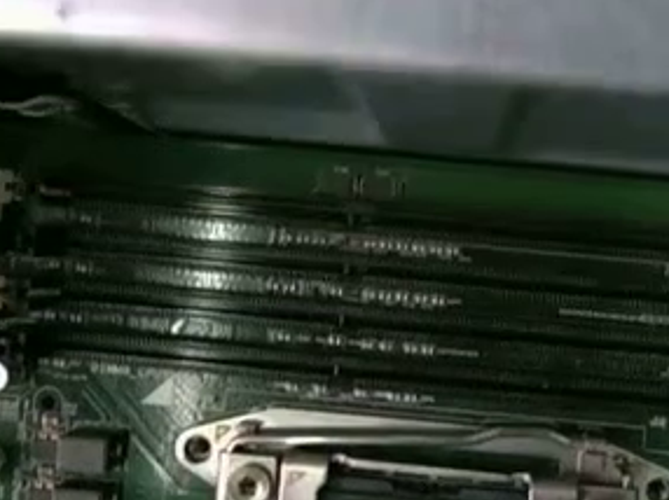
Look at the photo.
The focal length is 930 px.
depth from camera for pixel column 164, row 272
Close to 7.7 inches.
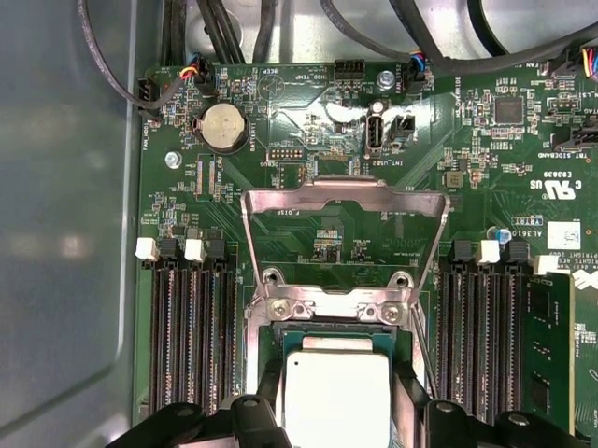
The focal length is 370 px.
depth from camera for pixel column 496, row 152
Close to 6.1 inches.
